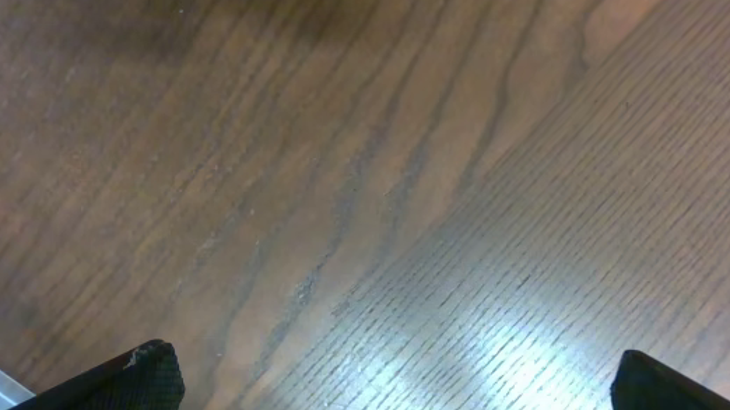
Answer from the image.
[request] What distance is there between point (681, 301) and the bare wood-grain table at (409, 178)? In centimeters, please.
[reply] 15.1 cm or so.
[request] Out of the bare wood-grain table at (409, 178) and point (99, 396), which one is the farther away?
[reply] The bare wood-grain table at (409, 178) is more distant.
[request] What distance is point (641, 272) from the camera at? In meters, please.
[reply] I'd estimate 0.211 m.
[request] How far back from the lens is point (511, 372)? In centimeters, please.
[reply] Close to 21.8 cm.
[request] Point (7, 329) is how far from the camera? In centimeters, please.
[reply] The camera is 20.7 cm from point (7, 329).
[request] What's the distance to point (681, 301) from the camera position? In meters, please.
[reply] Roughly 0.214 m from the viewpoint.
